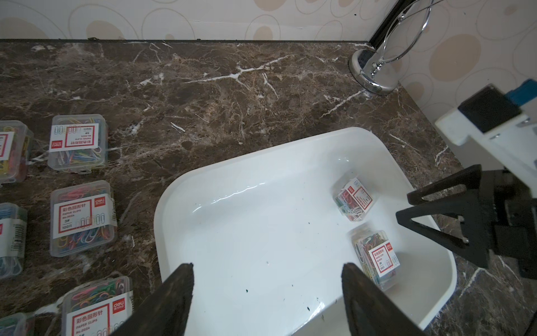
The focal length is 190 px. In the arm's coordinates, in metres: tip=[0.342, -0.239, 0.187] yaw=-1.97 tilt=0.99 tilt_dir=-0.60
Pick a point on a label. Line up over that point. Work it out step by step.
Label: at (71, 137)
Where the gripper would land: (229, 275)
Gap right in the picture: about -0.209 m
Gap up in the picture: about 0.143 m
Picture right, in the arm's axes = (cos(yaw), sin(yaw)) = (cos(-1.97), sin(-1.97)) = (-0.389, -0.921)
Picture up, in the arm's axes = (-sin(yaw), cos(yaw)) = (0.921, -0.389)
Move = gap right * picture right + gap up * picture up = -0.209 * (-0.389, -0.921) + 0.143 * (0.921, -0.389) = (0.213, 0.137) m
Goal = tip + move = (0.342, -0.239) + (0.213, 0.137) = (0.555, -0.102) m
Length of the move = sqrt(0.213^2 + 0.137^2) = 0.253 m
Lined up already (within 0.02 m)? 0.253 >= 0.02, so no
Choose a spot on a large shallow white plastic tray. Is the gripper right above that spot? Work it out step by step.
Large shallow white plastic tray: at (249, 218)
Where the gripper would land: (229, 275)
Gap right in the picture: about 0.022 m
Gap up in the picture: about 0.068 m
Picture right, in the arm's axes = (cos(yaw), sin(yaw)) = (cos(-1.97), sin(-1.97)) = (-0.389, -0.921)
Picture up, in the arm's axes = (-sin(yaw), cos(yaw)) = (0.921, -0.389)
Move = gap right * picture right + gap up * picture up = 0.022 * (-0.389, -0.921) + 0.068 * (0.921, -0.389) = (0.054, -0.047) m
Goal = tip + move = (0.342, -0.239) + (0.054, -0.047) = (0.396, -0.286) m
Length of the move = sqrt(0.054^2 + (-0.047)^2) = 0.072 m
Lined up (within 0.02 m)? 0.072 >= 0.02, so no
